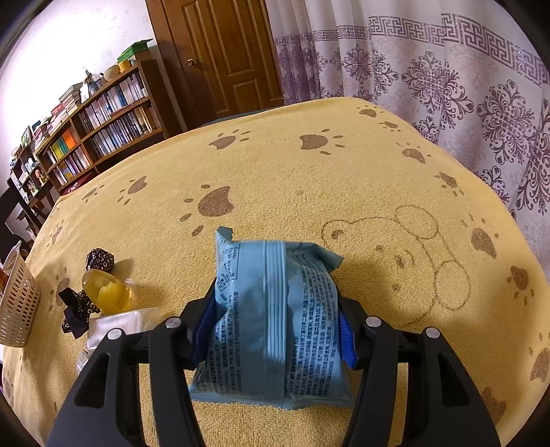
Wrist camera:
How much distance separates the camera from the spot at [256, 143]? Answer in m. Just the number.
0.268

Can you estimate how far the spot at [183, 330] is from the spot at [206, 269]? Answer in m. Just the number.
0.084

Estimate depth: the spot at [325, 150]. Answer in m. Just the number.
0.228

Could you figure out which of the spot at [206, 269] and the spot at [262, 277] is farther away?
spot at [206, 269]

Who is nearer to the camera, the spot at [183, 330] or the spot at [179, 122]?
spot at [183, 330]

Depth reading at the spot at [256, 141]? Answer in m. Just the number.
0.273

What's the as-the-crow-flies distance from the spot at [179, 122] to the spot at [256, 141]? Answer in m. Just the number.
1.457

